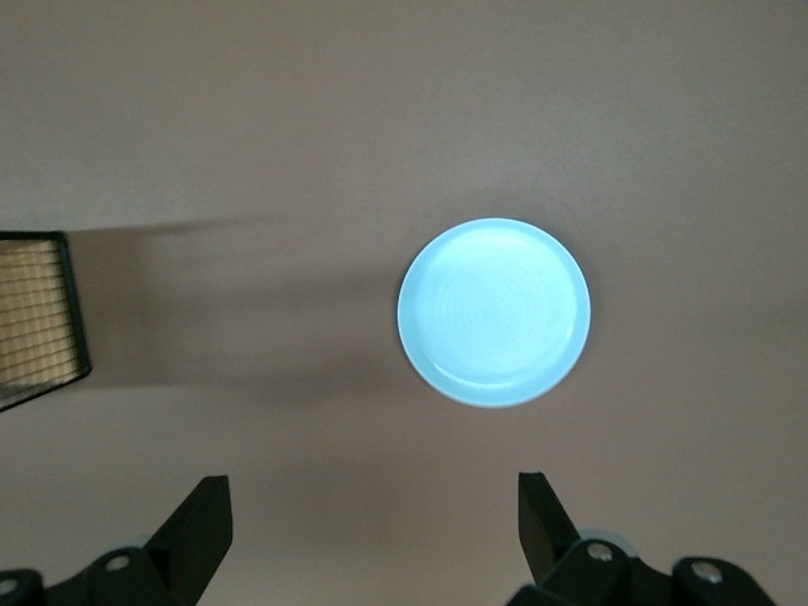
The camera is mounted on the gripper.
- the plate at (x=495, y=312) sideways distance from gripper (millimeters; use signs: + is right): 102
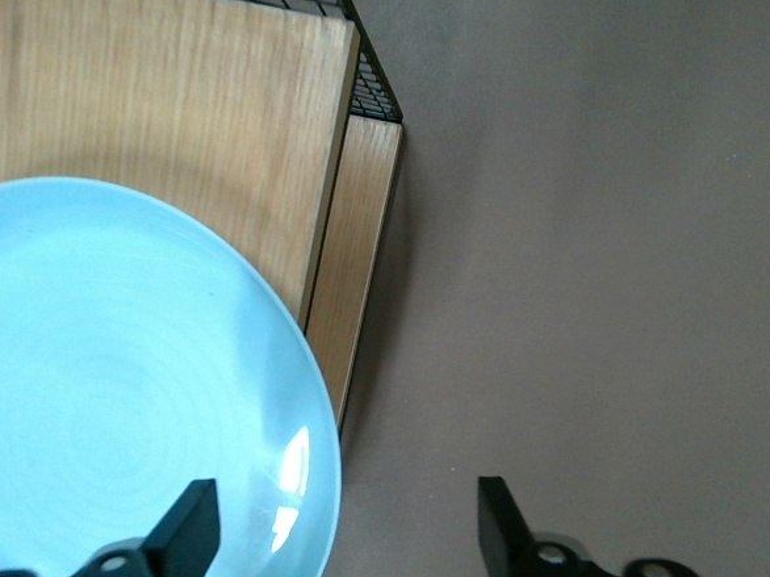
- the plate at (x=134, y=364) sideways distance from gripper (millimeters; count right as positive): -78
